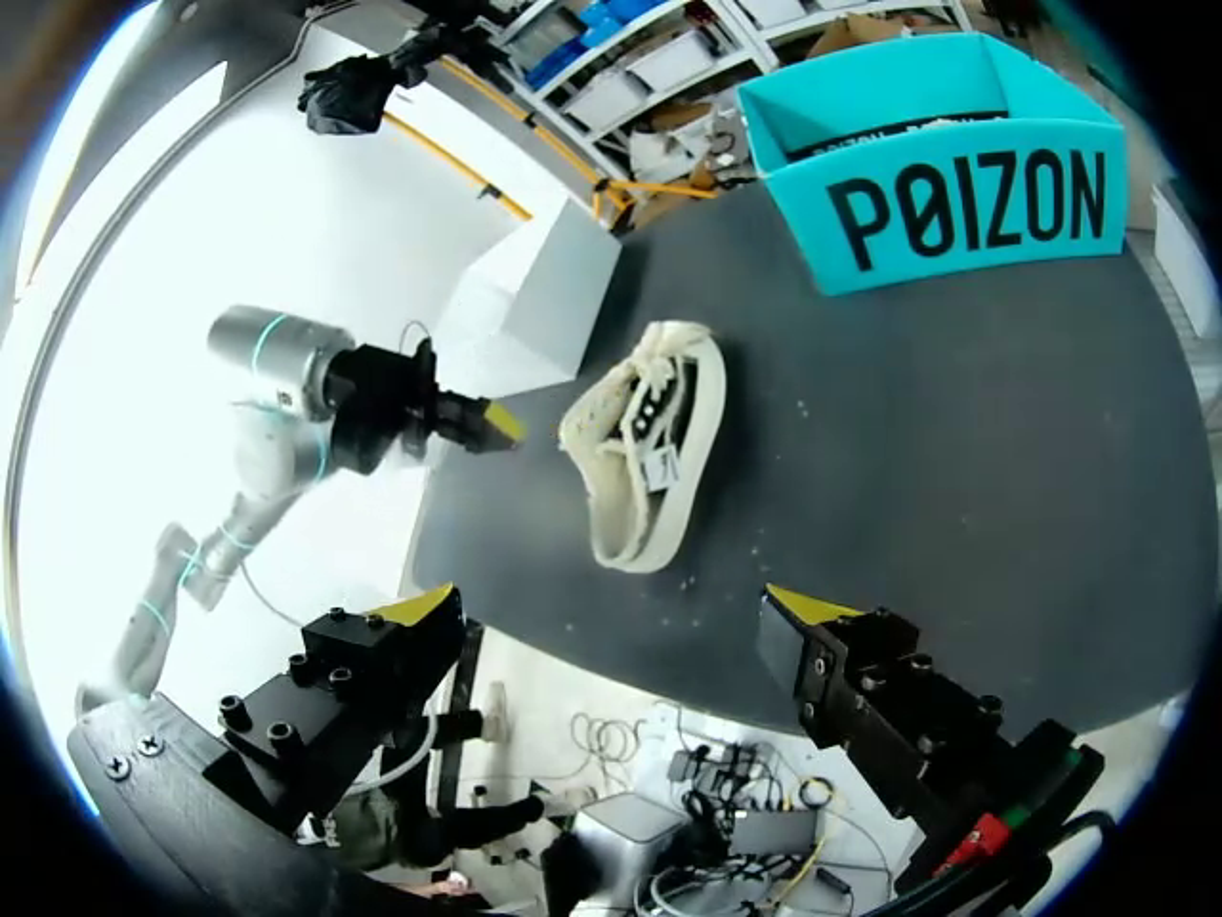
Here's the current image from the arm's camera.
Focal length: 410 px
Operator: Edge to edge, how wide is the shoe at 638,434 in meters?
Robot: 0.138 metres.
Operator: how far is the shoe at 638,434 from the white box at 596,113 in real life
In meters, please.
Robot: 2.311 metres.
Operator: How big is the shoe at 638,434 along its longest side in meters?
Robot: 0.239 metres.
